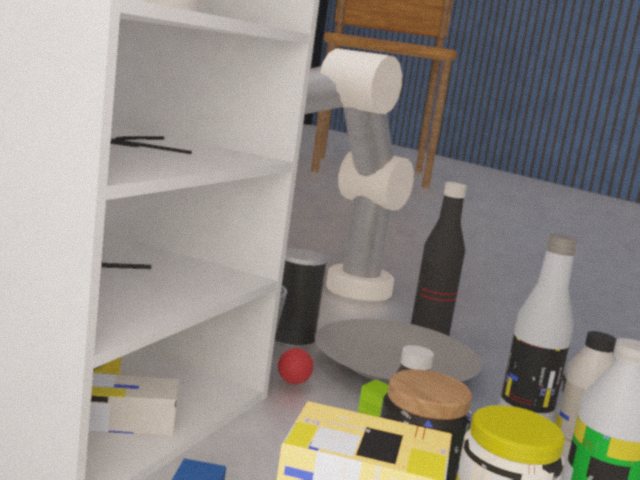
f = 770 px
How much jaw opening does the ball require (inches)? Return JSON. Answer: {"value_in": 1.6}
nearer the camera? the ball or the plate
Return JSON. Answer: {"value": "ball"}
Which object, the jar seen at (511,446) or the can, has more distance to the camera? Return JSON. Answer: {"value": "can"}
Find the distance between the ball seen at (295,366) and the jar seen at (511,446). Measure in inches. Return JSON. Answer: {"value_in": 15.0}
